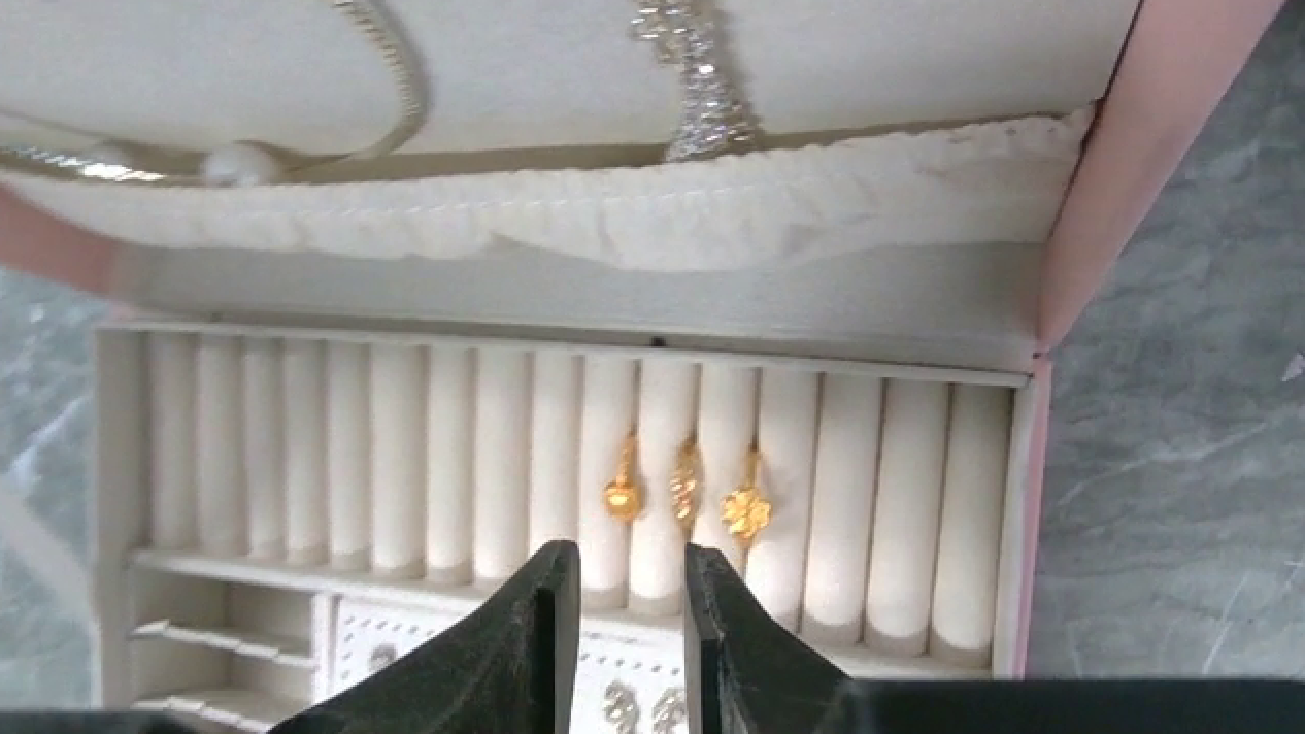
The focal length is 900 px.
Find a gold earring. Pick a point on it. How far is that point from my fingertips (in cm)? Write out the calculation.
Where the fingertips would meet: pixel (630, 568), depth ≈ 14.9 cm
Gold earring: pixel (621, 499), depth ≈ 20.1 cm
Forward = object depth − fingertip depth = 20.1 − 14.9 = 5.2 cm
Right of the fingertips ≈ -0.4 cm
Down from the fingertips ≈ -0.9 cm
Total distance = √(forward² + right² + down²) = √(5.2² + (-0.4)² + (-0.9)²) = 5.3 cm
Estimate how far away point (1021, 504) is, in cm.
16.7
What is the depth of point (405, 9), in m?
0.112
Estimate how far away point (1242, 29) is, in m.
0.073
